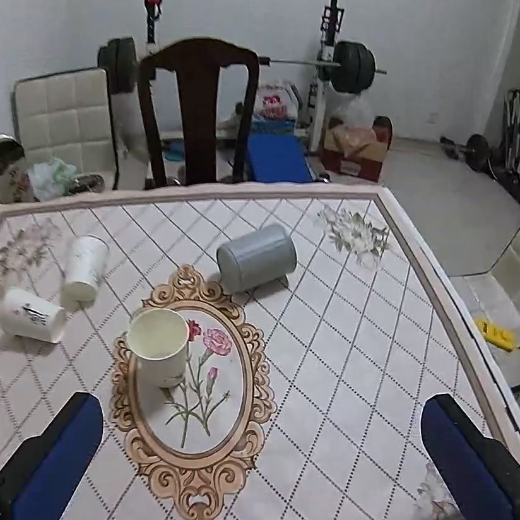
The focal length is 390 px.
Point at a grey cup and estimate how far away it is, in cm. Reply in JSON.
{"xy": [256, 258], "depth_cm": 57.6}
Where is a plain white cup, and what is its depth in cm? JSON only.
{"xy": [84, 269], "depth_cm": 55.6}
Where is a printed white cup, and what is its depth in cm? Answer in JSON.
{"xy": [32, 315], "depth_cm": 48.3}
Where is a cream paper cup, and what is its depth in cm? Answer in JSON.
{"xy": [160, 346], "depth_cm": 44.6}
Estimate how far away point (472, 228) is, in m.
2.116
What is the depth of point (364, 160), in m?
2.266
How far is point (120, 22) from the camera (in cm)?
177.2
